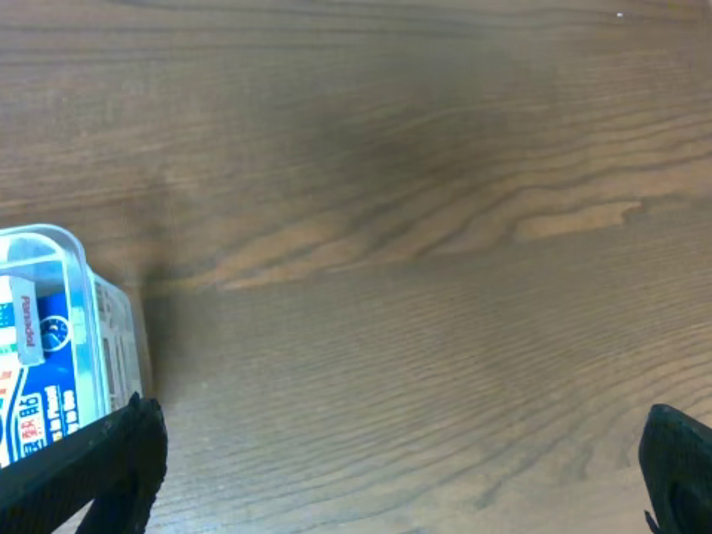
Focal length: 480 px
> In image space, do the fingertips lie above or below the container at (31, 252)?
below
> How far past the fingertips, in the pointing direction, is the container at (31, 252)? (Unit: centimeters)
16
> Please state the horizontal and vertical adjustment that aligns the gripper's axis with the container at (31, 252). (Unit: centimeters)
20 to the left, then 3 down
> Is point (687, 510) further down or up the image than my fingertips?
down
